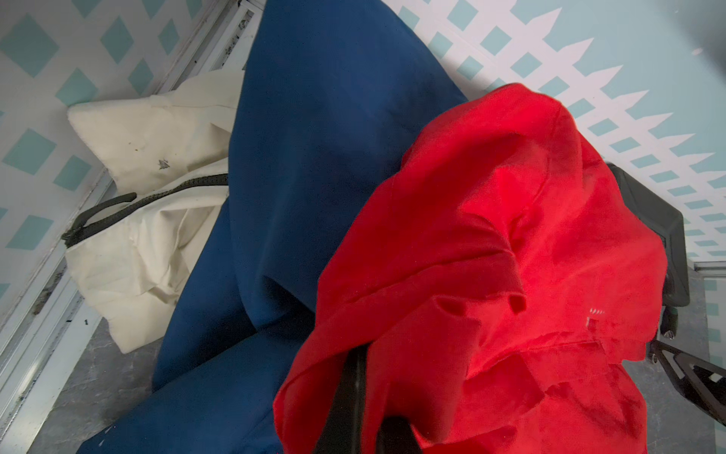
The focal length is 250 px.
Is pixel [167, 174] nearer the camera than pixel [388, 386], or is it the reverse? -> pixel [388, 386]
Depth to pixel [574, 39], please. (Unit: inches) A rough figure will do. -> 13 inches
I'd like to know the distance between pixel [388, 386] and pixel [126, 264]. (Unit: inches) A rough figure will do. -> 10 inches
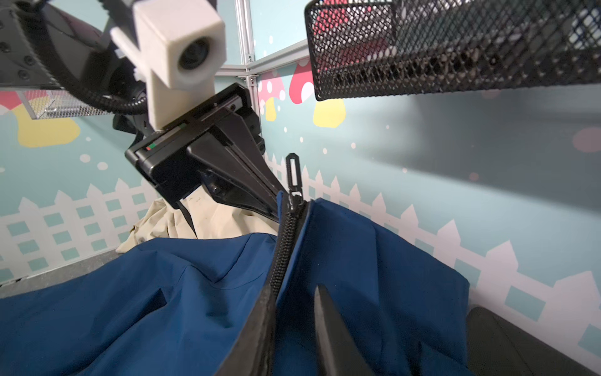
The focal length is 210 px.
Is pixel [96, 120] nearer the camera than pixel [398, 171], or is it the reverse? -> pixel [398, 171]
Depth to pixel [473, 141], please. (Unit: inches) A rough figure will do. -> 11 inches
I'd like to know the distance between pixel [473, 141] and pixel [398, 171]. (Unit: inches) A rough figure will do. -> 4 inches
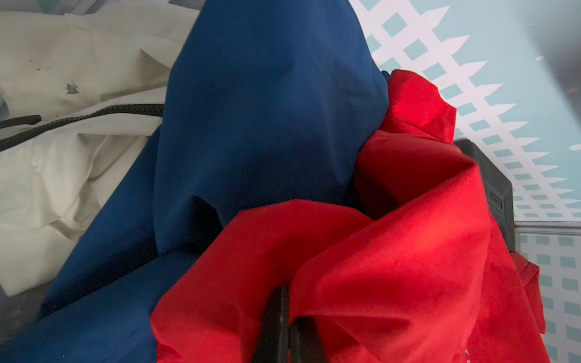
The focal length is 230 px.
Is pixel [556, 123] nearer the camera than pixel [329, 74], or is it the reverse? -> pixel [329, 74]
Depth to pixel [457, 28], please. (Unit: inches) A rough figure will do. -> 13 inches
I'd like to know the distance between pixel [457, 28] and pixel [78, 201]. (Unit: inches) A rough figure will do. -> 20 inches
